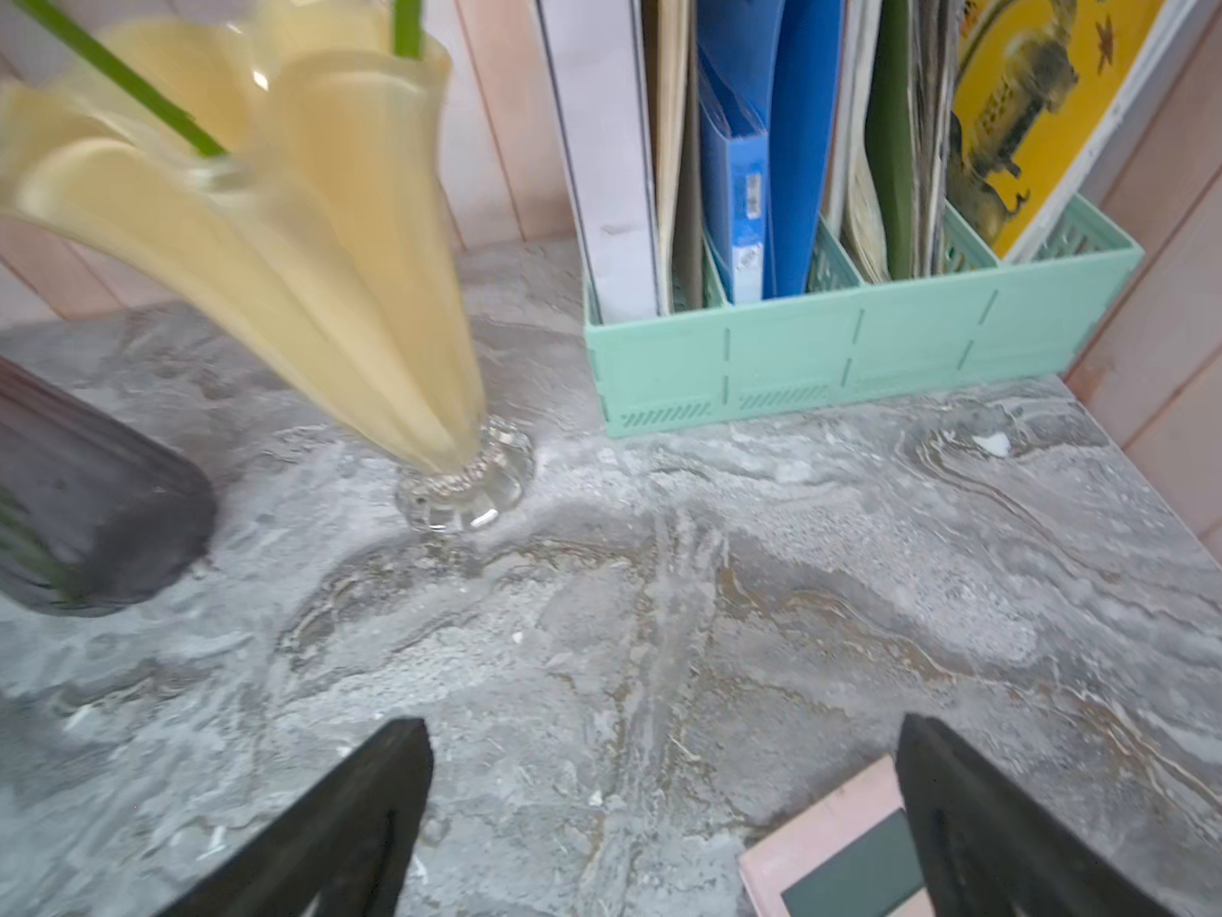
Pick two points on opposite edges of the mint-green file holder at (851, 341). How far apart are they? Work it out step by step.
True size ≈ 32.4 cm
Opposite edges: (588, 350), (1133, 269)
Apparent size = √((1133 − 588)² + (350 − 269)²) = 551 px
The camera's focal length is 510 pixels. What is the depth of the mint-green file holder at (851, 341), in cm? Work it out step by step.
Depth = focal length × true size ÷ apparent size = 510 × 32.4 ÷ 551 = 30.0 cm
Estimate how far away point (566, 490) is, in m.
0.34
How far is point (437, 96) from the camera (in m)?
0.18
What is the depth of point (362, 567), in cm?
32.0
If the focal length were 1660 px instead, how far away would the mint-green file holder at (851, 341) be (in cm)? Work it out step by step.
Depth = focal length × true size ÷ apparent size = 1660 × 32.4 ÷ 551 = 97.6 cm
